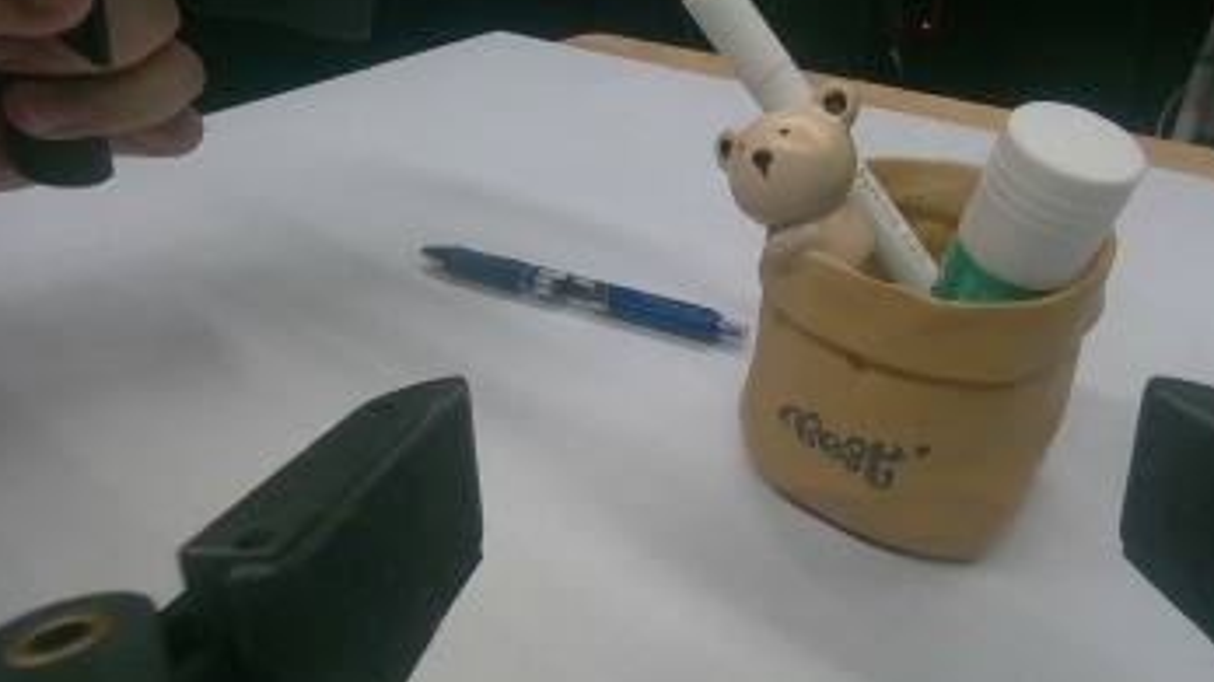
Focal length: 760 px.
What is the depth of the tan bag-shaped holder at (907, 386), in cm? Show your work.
Actual size ≈ 7.1 cm
Edges: (758, 348), (1065, 405)
Size in the image = √((1065 − 758)² + (405 − 348)²) = 312 px
Depth = focal length × actual size / size in the image = 760 × 7.1 / 312 = 17.3 cm
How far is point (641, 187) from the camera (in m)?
0.382
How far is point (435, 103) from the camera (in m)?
0.497
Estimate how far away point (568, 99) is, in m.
0.493
